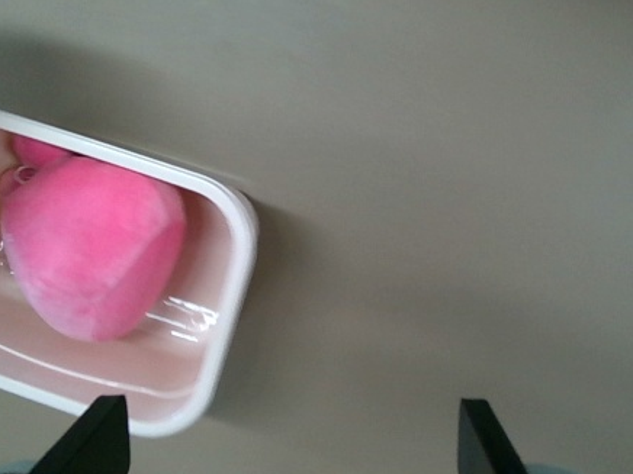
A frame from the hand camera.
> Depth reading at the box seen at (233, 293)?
approx. 46.0 centimetres
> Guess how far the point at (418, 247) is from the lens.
approx. 59.3 centimetres
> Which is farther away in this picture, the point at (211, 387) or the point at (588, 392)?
the point at (588, 392)
